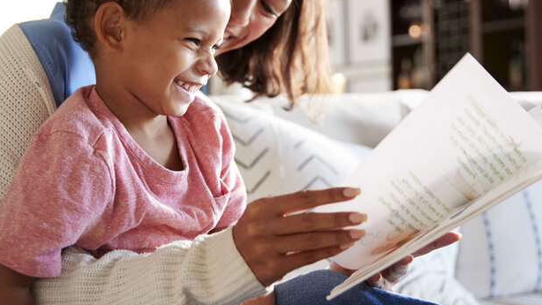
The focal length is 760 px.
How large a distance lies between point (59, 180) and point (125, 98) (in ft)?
0.54

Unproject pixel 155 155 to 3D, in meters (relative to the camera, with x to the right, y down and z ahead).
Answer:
(-0.15, 0.00, 0.96)

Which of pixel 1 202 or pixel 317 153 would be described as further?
pixel 317 153

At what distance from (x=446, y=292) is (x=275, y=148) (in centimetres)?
42

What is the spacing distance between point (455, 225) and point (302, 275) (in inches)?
14.0

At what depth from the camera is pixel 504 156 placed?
75 centimetres

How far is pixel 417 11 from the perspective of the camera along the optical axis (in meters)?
4.86

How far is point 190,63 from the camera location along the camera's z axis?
90 cm

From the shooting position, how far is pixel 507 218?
1.64 metres

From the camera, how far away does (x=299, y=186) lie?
1457 millimetres

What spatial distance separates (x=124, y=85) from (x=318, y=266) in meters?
0.61

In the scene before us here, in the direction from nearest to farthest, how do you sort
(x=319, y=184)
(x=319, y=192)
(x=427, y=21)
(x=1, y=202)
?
(x=319, y=192)
(x=1, y=202)
(x=319, y=184)
(x=427, y=21)

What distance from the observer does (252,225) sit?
72 cm

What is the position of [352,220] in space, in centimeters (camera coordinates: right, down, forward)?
(7, 6, 69)

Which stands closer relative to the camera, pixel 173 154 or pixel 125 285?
pixel 125 285

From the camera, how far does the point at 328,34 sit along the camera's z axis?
5.35 feet

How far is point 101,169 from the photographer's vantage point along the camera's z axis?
2.71 feet

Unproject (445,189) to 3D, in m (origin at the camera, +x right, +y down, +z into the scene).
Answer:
(0.18, 0.04, 0.78)

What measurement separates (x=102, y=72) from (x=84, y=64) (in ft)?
0.61

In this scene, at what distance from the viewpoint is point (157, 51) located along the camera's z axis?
882mm

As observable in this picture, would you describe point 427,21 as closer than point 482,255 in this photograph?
No

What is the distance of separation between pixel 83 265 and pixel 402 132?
0.37m

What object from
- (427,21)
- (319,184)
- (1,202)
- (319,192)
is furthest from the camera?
(427,21)
